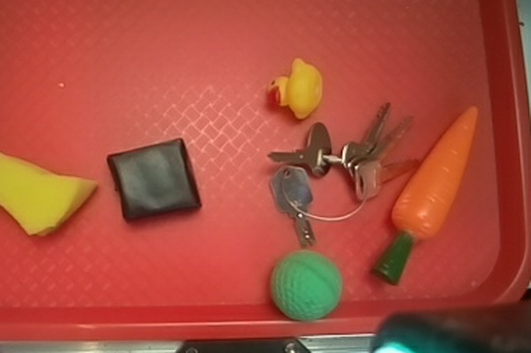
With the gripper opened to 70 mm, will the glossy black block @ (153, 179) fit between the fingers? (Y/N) Y.
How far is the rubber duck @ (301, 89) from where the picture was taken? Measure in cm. About 29.3 cm.
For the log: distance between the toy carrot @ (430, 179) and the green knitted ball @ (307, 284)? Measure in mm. About 108 mm.
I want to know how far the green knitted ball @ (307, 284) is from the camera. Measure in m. About 0.273 m.
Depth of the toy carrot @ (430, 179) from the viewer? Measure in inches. About 11.5 in.
